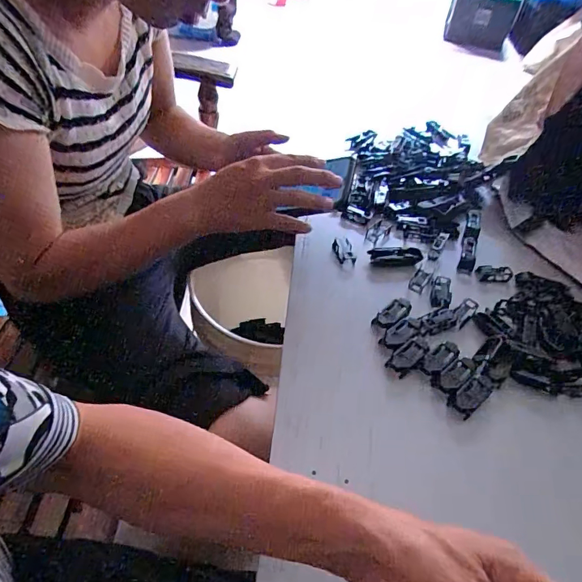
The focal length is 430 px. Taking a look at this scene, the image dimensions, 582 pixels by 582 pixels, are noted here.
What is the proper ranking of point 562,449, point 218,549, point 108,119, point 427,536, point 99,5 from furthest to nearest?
point 108,119 > point 99,5 > point 562,449 > point 218,549 > point 427,536

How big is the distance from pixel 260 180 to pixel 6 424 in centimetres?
31.5

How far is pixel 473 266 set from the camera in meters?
0.544

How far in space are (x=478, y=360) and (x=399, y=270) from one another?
14.5cm

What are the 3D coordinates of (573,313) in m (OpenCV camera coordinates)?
(0.321, 0.025, 0.494)

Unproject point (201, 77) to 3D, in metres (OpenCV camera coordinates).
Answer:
(-0.210, -0.500, 1.016)

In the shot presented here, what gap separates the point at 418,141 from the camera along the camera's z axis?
0.747m

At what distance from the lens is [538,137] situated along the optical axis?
0.631 m

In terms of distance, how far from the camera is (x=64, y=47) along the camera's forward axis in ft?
1.350

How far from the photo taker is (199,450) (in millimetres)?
292

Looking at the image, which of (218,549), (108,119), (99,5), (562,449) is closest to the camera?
(218,549)

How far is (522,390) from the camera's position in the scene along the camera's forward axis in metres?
0.424

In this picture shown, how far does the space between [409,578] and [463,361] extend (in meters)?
0.241

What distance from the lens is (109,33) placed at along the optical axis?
467mm

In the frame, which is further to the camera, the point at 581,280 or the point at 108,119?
the point at 581,280

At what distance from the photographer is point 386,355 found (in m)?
0.435

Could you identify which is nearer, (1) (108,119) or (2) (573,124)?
(1) (108,119)

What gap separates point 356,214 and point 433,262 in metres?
0.121

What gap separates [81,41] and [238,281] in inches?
23.27

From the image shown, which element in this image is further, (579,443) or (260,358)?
(260,358)

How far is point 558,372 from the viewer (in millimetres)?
442

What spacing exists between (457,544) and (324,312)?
26.7cm

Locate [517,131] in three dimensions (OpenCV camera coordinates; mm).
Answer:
(371, -261, 710)
